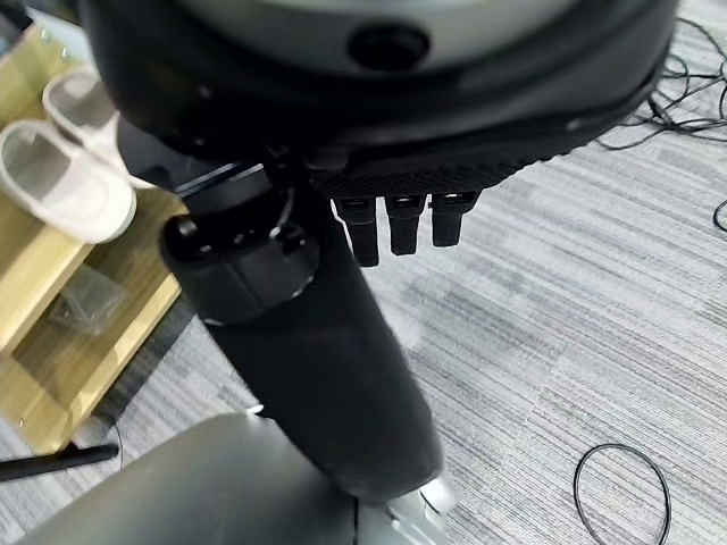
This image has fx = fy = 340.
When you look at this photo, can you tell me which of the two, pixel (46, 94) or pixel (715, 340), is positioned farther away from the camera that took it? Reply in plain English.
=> When pixel (46, 94) and pixel (715, 340) are compared by camera distance, the farther is pixel (715, 340).
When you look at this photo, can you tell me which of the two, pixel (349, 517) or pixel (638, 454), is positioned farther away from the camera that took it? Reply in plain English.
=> When pixel (349, 517) and pixel (638, 454) are compared by camera distance, the farther is pixel (638, 454).
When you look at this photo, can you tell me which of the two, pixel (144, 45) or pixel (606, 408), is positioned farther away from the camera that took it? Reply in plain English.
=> When pixel (144, 45) and pixel (606, 408) are compared by camera distance, the farther is pixel (606, 408).
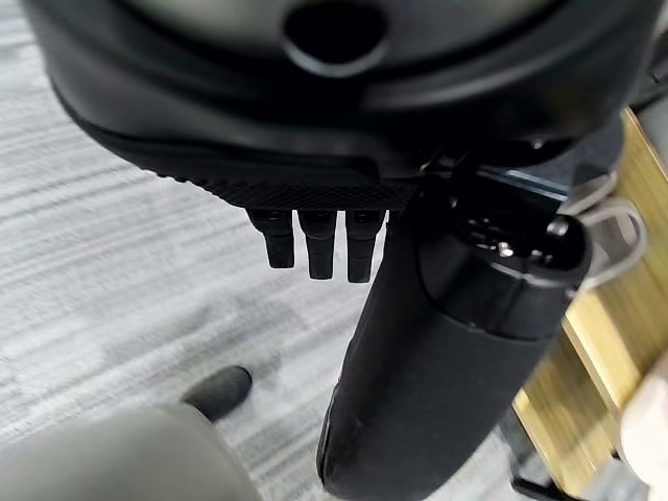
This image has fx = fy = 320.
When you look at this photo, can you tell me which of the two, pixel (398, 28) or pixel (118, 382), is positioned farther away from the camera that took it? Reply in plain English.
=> When pixel (398, 28) and pixel (118, 382) are compared by camera distance, the farther is pixel (118, 382).
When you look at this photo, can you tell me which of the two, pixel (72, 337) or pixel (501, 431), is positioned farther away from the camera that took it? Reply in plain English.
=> When pixel (72, 337) and pixel (501, 431) are compared by camera distance, the farther is pixel (501, 431).
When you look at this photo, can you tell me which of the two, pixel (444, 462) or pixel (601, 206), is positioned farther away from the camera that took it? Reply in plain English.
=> When pixel (444, 462) and pixel (601, 206) are compared by camera distance, the farther is pixel (601, 206).
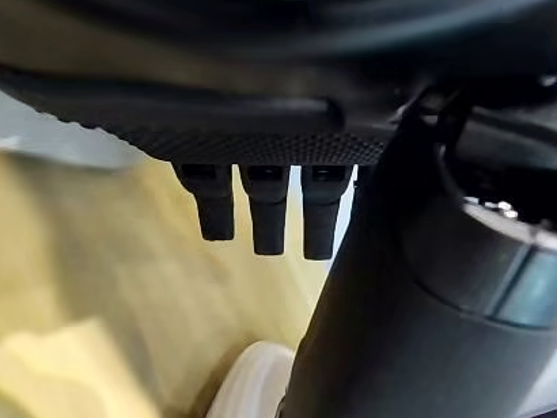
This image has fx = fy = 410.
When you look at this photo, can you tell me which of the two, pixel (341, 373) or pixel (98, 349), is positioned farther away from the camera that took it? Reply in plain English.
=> When pixel (341, 373) and pixel (98, 349) are compared by camera distance, the farther is pixel (98, 349).
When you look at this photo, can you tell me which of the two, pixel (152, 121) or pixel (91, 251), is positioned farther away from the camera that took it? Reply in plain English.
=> When pixel (152, 121) and pixel (91, 251) are compared by camera distance, the farther is pixel (91, 251).
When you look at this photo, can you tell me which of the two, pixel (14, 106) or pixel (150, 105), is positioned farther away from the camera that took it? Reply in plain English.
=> When pixel (14, 106) and pixel (150, 105) are compared by camera distance, the farther is pixel (14, 106).
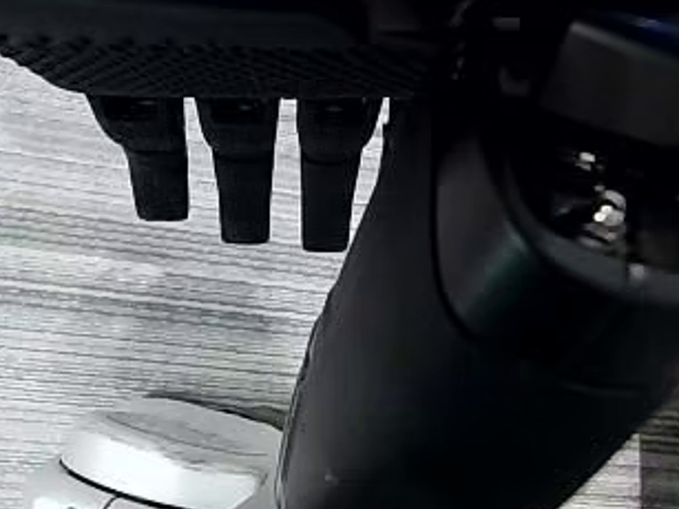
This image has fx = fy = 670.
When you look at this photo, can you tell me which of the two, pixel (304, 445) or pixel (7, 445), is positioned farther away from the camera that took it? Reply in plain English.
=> When pixel (304, 445) and pixel (7, 445) are compared by camera distance, the farther is pixel (7, 445).
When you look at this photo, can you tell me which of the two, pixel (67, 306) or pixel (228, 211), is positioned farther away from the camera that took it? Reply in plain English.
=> When pixel (67, 306) and pixel (228, 211) are compared by camera distance, the farther is pixel (67, 306).
